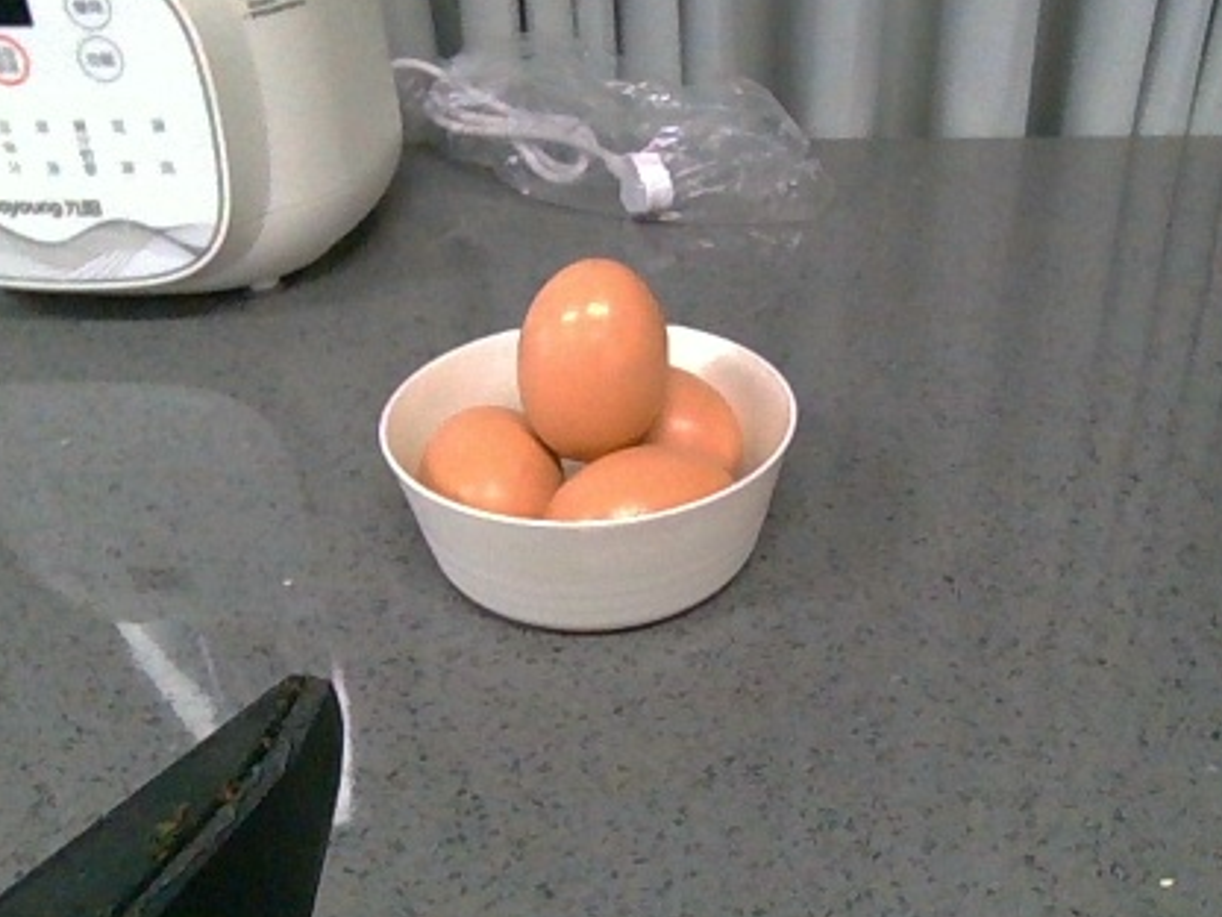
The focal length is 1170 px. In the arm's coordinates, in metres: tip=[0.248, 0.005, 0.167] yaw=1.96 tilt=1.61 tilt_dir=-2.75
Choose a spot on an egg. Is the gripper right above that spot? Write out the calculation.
Egg: pixel (594, 351)
Where the gripper would land: below the picture
Offset right in the picture ≈ -0.038 m
Offset up in the picture ≈ 0.216 m
Picture right, in the arm's axes = (cos(yaw), sin(yaw)) = (cos(1.96), sin(1.96)) = (-0.379, 0.925)
Picture up, in the arm's axes = (-sin(yaw), cos(yaw)) = (-0.925, -0.379)
Move = offset right × picture right + offset up × picture up = -0.038 × (-0.379, 0.925) + 0.216 × (-0.925, -0.379) = (-0.185, -0.117) m
New position = tip + move = (0.248, 0.005) + (-0.185, -0.117) = (0.063, -0.112) m
Distance to move = √((-0.185)² + (-0.117)²) = 0.219 m
Lined up (within 0.02 m)? 0.219 ≥ 0.02, so no
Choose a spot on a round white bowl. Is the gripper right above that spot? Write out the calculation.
Round white bowl: pixel (594, 574)
Where the gripper would land: below the picture
Offset right in the picture ≈ -0.038 m
Offset up in the picture ≈ 0.172 m
Picture right, in the arm's axes = (cos(yaw), sin(yaw)) = (cos(1.96), sin(1.96)) = (-0.379, 0.925)
Picture up, in the arm's axes = (-sin(yaw), cos(yaw)) = (-0.925, -0.379)
Move = offset right × picture right + offset up × picture up = -0.038 × (-0.379, 0.925) + 0.172 × (-0.925, -0.379) = (-0.145, -0.100) m
New position = tip + move = (0.248, 0.005) + (-0.145, -0.100) = (0.103, -0.095) m
Distance to move = √((-0.145)² + (-0.100)²) = 0.176 m
Lined up (within 0.02 m)? 0.176 ≥ 0.02, so no
